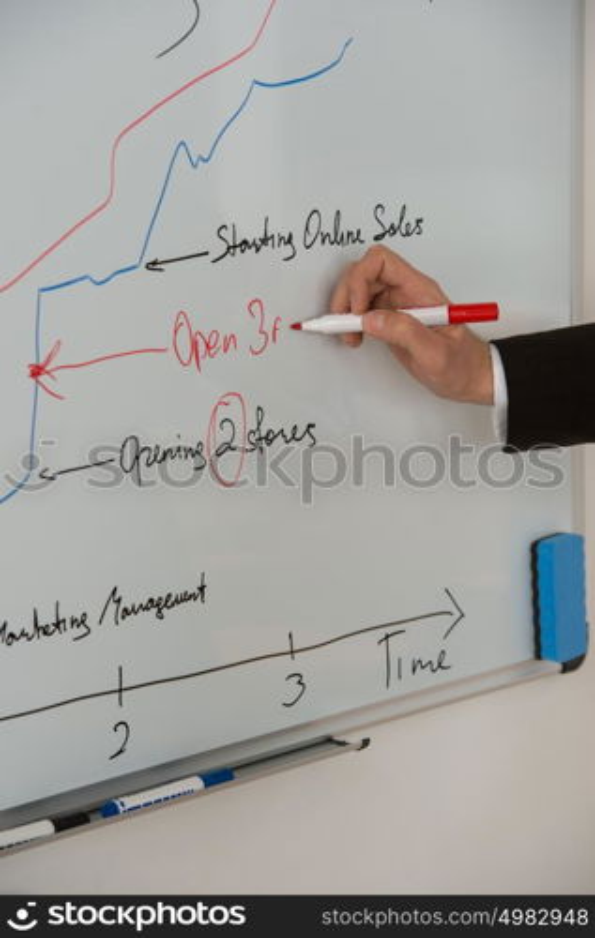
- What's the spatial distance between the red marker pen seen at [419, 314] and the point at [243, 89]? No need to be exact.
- 0.19 m
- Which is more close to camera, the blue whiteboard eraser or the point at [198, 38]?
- The point at [198, 38]
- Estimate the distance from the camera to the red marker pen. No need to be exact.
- 1.06 m
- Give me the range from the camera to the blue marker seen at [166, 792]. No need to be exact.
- 0.99 m
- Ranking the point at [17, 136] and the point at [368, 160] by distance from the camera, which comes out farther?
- The point at [368, 160]
